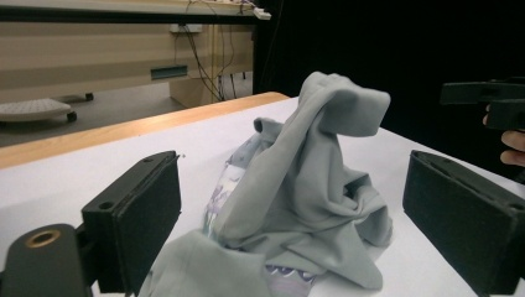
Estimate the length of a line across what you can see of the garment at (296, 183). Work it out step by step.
Physical size ≈ 16.7 cm
Edges: (218, 185), (371, 182)
Apparent size = sqrt((371 - 218)^2 + (185 - 182)^2) = 153 px
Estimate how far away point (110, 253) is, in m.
0.061
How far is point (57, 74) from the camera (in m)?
1.160
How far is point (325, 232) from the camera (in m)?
0.235
